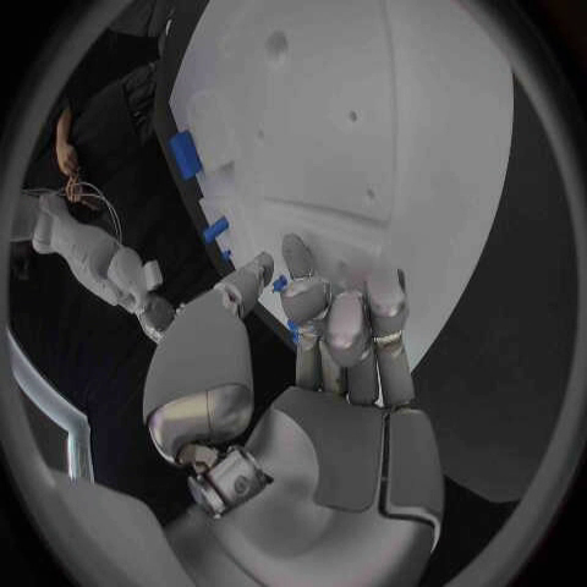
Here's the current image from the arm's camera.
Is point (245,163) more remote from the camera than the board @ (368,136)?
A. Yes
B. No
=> A
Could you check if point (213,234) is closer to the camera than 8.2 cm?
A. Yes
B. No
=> B
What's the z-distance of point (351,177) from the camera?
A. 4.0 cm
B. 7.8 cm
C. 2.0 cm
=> B
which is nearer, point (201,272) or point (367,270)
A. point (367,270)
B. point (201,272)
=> A
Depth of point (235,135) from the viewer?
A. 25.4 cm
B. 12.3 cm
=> B
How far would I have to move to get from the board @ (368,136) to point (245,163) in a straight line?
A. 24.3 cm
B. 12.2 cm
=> B
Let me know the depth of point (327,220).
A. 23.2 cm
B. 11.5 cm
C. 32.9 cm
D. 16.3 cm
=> B
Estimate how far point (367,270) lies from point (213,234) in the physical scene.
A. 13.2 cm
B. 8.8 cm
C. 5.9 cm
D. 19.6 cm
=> D
